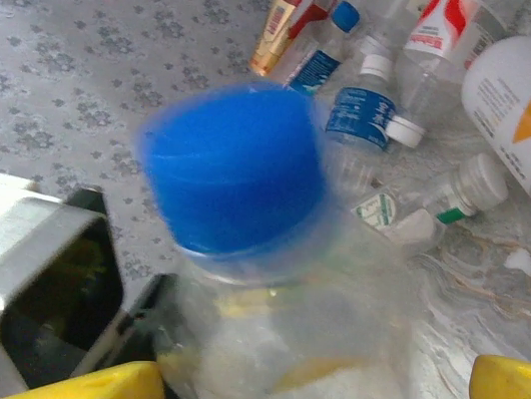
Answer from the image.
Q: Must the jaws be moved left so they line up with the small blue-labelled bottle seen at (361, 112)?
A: no
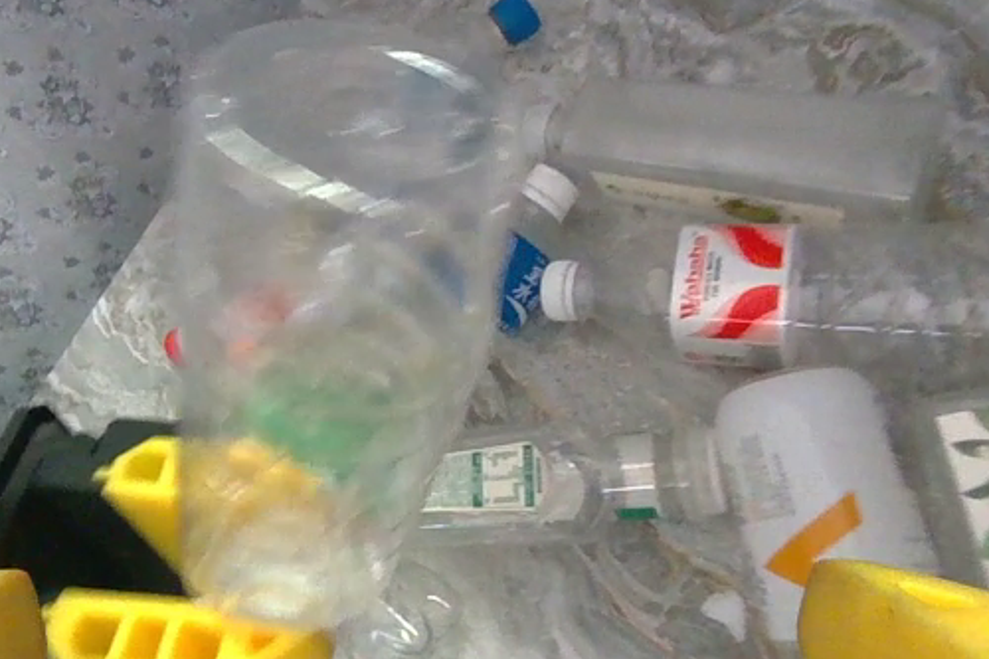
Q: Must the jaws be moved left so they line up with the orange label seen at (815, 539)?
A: no
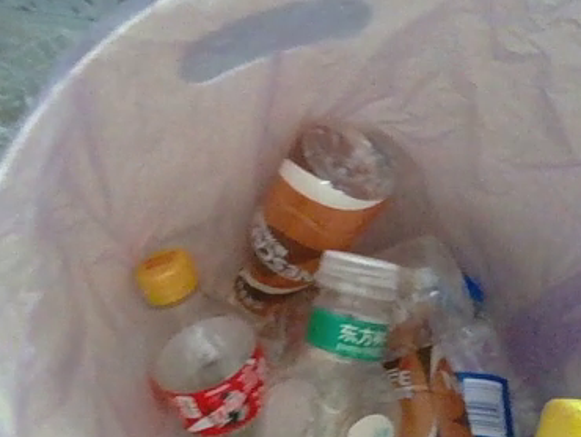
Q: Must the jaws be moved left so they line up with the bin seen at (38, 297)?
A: yes
